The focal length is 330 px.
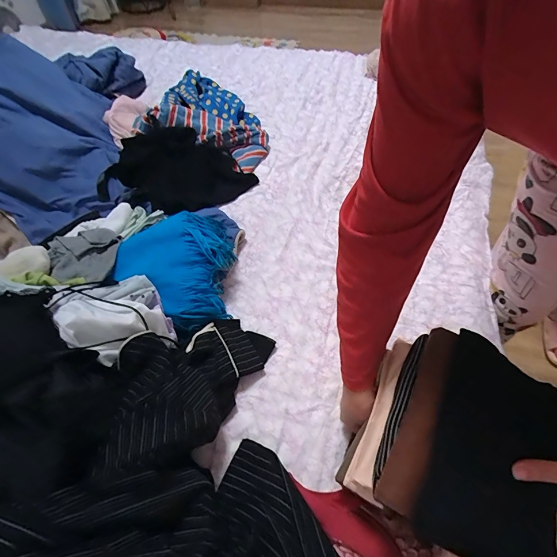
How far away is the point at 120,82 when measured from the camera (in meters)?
1.020

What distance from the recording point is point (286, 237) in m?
0.730

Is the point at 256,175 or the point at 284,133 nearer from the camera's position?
the point at 256,175

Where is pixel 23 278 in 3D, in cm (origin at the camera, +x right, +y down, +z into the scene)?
(-42.4, 0.0, 55.0)

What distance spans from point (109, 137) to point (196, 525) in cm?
89.1

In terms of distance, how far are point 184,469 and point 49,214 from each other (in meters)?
0.628

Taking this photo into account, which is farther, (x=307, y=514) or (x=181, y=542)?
(x=307, y=514)

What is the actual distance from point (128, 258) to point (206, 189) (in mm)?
294

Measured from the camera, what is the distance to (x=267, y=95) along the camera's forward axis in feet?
3.451

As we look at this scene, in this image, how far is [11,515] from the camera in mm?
314

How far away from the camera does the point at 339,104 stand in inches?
40.72

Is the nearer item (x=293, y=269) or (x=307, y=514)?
(x=307, y=514)

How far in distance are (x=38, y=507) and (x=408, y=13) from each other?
512mm

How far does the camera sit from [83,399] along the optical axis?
0.424 metres

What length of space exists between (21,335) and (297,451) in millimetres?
424

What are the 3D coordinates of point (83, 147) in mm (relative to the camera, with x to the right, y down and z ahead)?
(-463, -311, 786)

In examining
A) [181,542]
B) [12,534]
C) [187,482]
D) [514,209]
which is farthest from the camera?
[514,209]

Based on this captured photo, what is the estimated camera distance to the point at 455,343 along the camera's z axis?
395 millimetres

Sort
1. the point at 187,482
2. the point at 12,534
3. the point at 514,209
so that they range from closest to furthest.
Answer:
the point at 12,534 → the point at 187,482 → the point at 514,209

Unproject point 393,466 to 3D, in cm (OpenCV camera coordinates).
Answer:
(12.1, 19.7, 34.8)

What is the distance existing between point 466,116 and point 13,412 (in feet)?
1.748

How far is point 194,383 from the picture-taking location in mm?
487

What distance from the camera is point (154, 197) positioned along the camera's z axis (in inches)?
29.04
